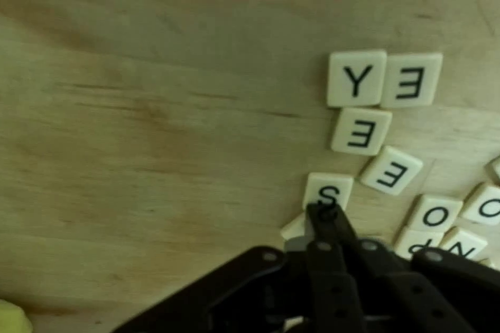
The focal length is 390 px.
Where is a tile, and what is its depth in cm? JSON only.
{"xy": [388, 175], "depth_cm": 15.8}
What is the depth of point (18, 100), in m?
0.142
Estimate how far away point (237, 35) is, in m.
0.128
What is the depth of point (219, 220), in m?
0.179
